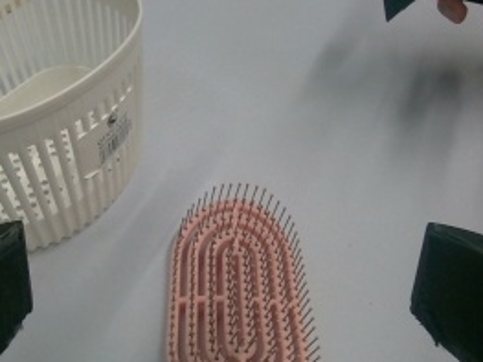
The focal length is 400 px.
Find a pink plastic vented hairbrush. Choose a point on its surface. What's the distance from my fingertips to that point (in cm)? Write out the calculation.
Where the fingertips would meet: pixel (221, 232), depth ≈ 11.2 cm
Pink plastic vented hairbrush: pixel (243, 361), depth ≈ 18.6 cm
Ahead = object depth - fingertip depth = 18.6 - 11.2 = 7.4 cm
Right of the fingertips ≈ 1.7 cm
Down from the fingertips ≈ 6.5 cm
Distance = √(ahead² + right² + down²) = √(7.4² + 1.7² + 6.5²) = 10.0 cm
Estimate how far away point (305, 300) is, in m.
0.222
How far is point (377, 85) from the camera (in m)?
0.350
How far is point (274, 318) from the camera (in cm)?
20.6
